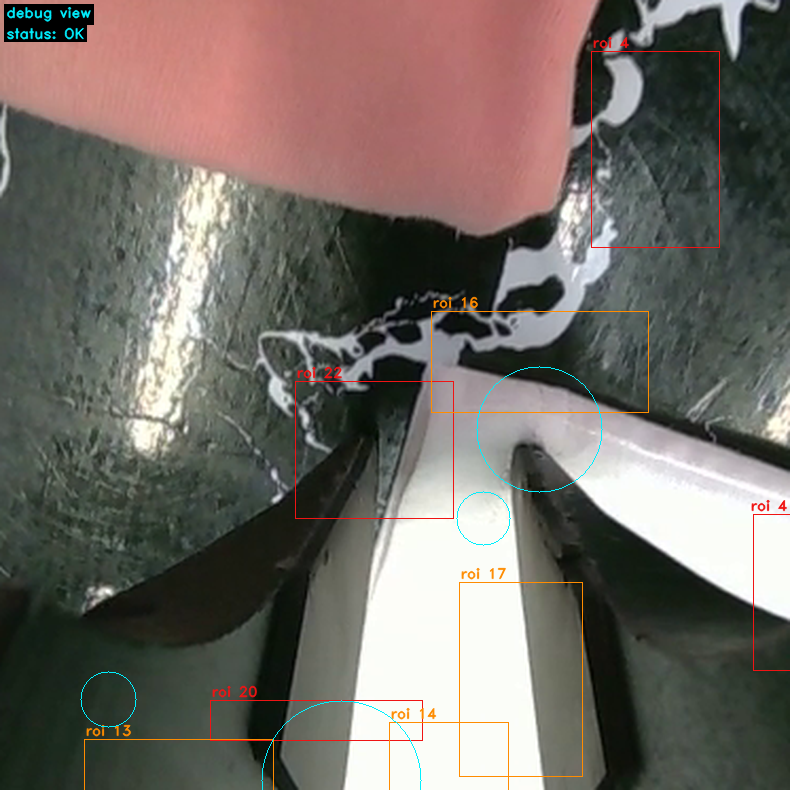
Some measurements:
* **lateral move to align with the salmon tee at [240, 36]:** left by 2.1 cm
